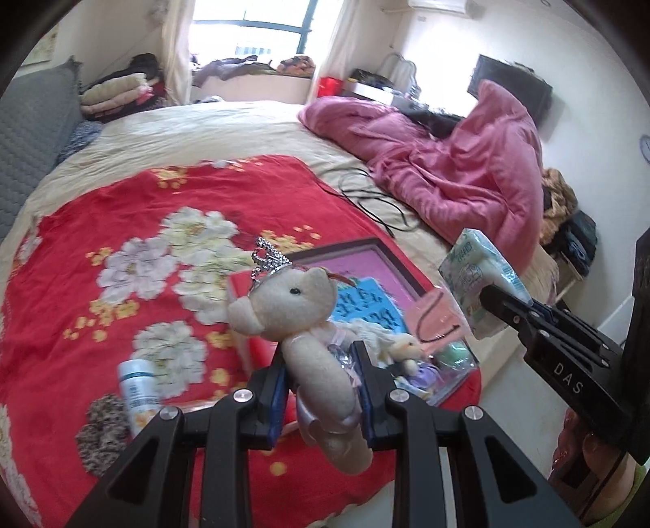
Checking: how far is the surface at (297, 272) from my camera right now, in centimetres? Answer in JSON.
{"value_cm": 11.4}
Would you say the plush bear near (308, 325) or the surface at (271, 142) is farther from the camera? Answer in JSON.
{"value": "surface at (271, 142)"}
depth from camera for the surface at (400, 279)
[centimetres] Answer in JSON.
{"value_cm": 44.9}
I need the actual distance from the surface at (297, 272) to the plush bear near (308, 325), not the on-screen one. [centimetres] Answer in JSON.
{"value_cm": 2.4}
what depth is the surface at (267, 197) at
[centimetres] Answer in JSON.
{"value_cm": 54.9}
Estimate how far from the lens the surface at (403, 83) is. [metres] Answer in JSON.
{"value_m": 2.530}
